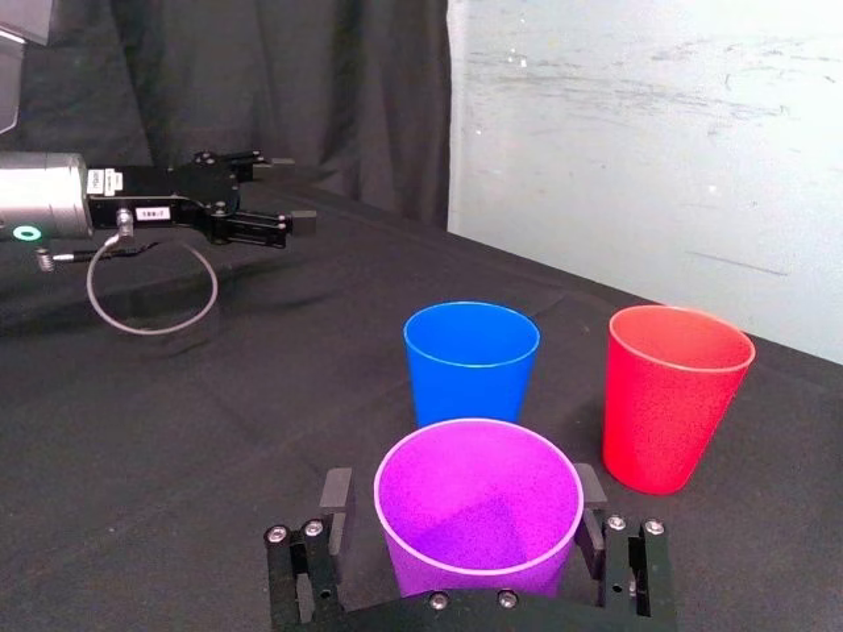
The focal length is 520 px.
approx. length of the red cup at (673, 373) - 4 inches
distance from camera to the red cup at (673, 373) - 9 inches
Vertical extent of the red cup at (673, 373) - 3 inches
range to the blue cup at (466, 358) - 11 inches
